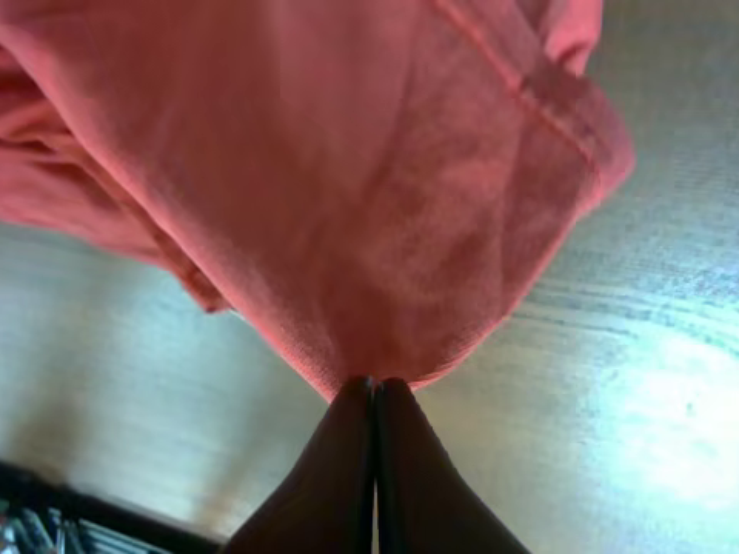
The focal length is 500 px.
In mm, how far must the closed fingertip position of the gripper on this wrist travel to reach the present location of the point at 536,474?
235

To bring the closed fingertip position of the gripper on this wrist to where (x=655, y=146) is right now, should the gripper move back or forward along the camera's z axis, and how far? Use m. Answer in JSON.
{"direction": "forward", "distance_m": 0.096}

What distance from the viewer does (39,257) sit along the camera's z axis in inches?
13.75

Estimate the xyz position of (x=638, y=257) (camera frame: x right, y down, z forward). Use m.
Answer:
(0.116, -0.008, 0.213)

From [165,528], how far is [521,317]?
425mm

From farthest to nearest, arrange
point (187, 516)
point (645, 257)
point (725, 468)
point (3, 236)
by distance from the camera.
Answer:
point (187, 516) > point (3, 236) > point (725, 468) > point (645, 257)

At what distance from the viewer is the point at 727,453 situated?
244mm

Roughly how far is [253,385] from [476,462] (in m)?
0.153

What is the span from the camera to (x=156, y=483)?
0.447 metres

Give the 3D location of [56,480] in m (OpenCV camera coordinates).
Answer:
(-0.324, 0.211, 0.516)

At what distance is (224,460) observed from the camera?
0.394m

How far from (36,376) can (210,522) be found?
0.198 meters

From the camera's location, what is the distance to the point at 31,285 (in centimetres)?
36.8

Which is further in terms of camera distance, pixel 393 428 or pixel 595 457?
pixel 595 457

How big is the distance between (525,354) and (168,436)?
29.7 cm

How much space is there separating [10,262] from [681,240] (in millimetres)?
422

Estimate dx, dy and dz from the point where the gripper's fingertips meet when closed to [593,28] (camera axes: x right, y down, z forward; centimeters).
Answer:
(7.9, -12.3, 8.0)

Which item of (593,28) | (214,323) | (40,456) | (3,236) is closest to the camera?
(593,28)

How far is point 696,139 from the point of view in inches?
7.30

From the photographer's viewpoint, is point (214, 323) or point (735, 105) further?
point (214, 323)

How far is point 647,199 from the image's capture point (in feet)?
0.660

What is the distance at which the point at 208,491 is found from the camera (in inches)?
16.69

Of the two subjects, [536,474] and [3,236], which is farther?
[3,236]

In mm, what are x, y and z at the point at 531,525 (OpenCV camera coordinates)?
(103, 157, 313)

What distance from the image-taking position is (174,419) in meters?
0.388

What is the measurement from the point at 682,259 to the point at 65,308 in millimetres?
390

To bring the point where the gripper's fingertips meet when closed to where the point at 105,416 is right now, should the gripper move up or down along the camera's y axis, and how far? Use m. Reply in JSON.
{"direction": "down", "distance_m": 0.083}
